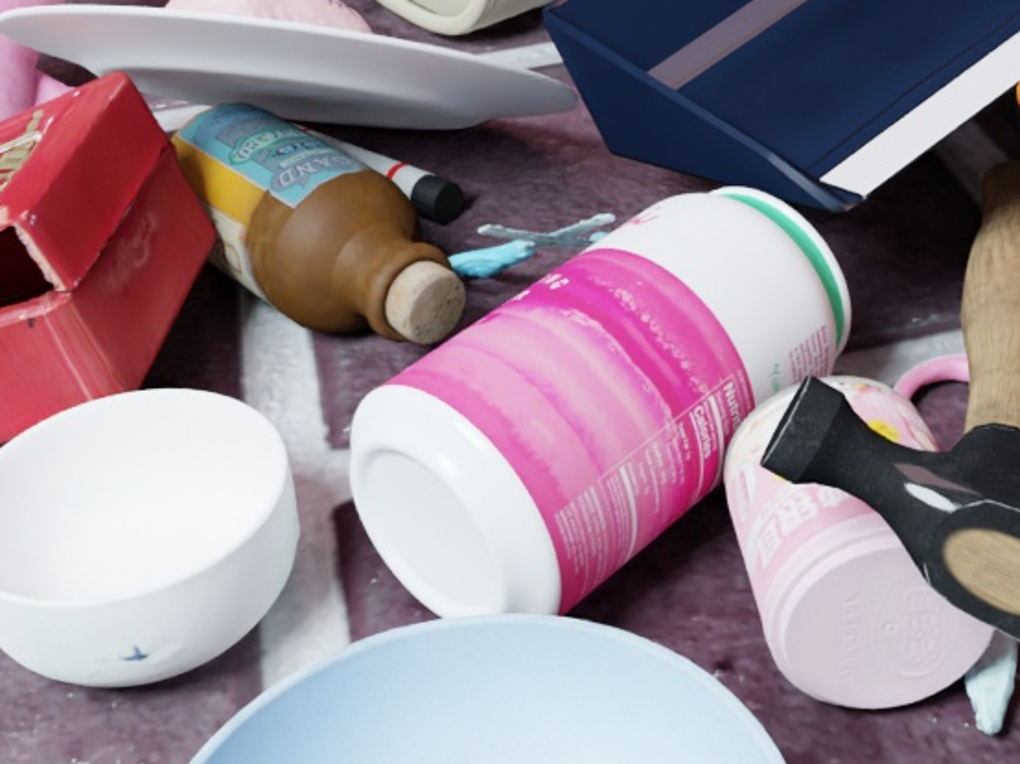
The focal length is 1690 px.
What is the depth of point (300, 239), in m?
0.639
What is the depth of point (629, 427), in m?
0.503
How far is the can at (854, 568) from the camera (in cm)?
49.5
